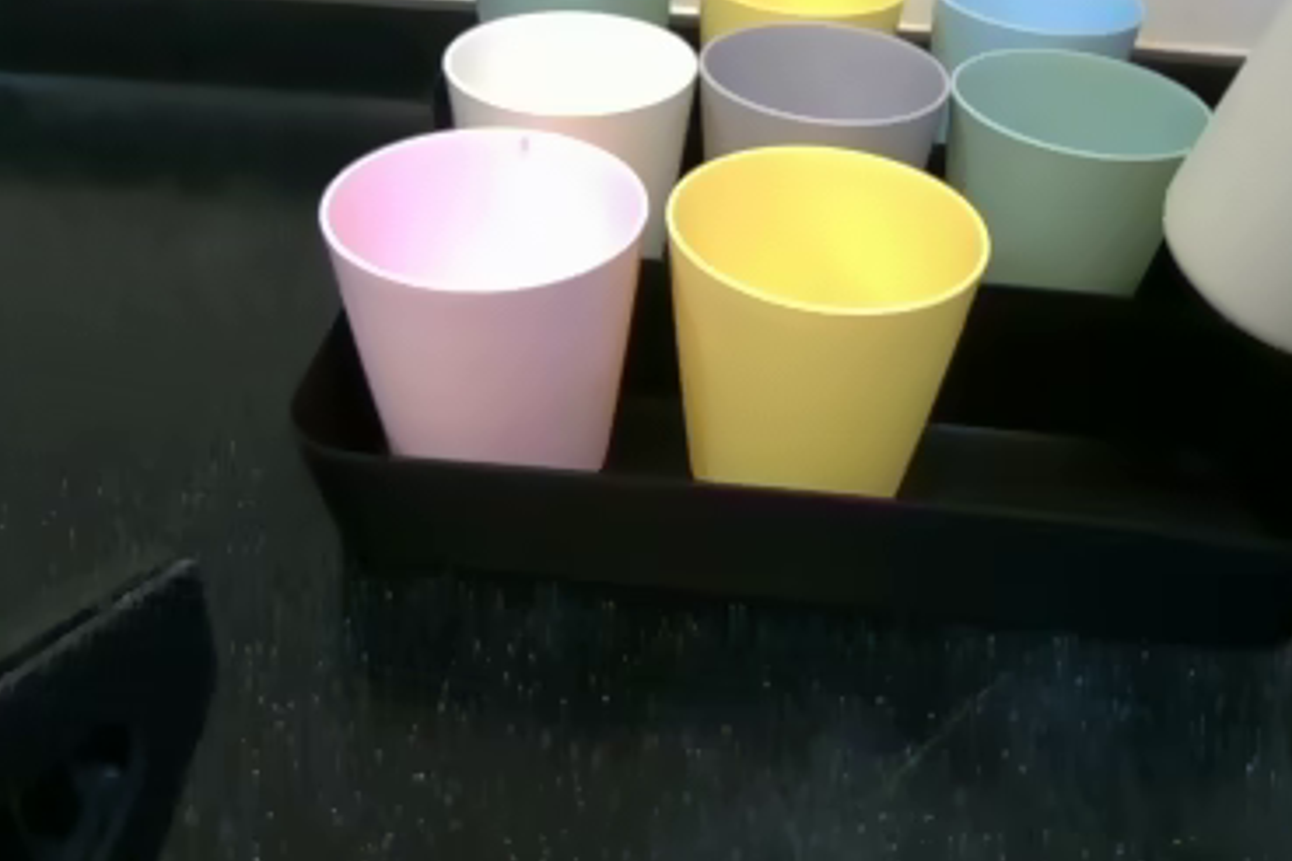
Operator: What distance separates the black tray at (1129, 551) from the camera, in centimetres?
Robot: The camera is 26.1 cm from the black tray at (1129, 551).
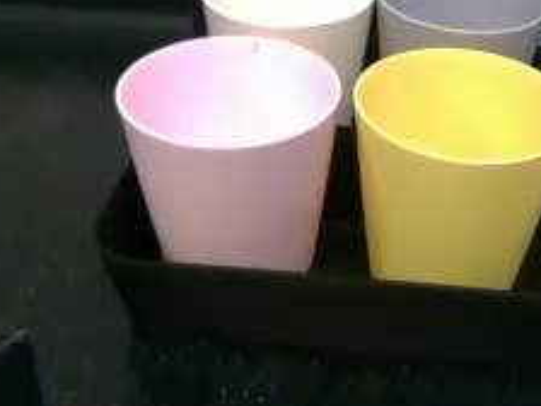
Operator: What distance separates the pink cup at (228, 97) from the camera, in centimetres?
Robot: The camera is 29.4 cm from the pink cup at (228, 97).
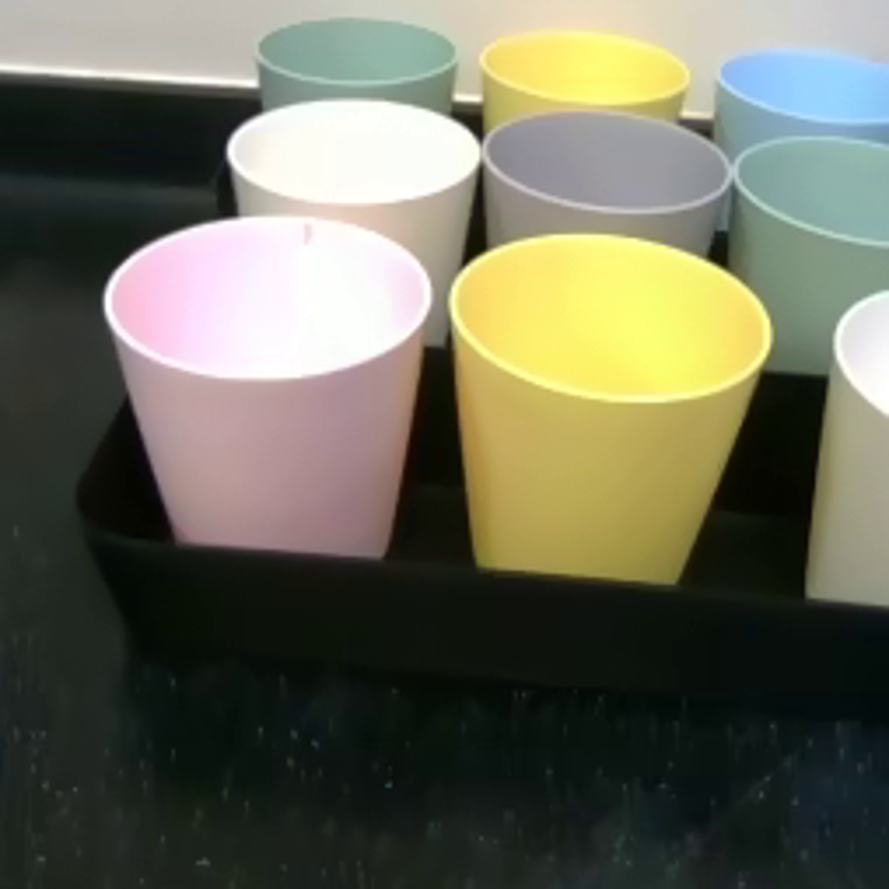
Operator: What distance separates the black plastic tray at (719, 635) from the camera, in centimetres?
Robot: The camera is 26.6 cm from the black plastic tray at (719, 635).
